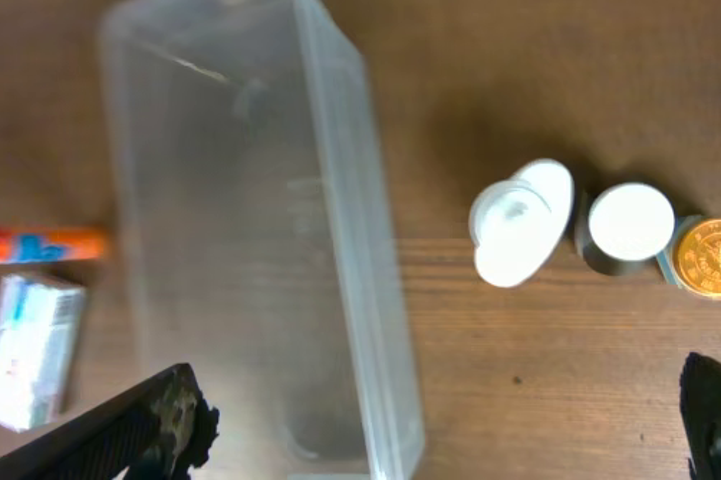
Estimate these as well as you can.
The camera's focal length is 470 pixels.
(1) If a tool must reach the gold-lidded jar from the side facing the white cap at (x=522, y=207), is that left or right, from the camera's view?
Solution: Left.
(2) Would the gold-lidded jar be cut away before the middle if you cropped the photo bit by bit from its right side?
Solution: Yes.
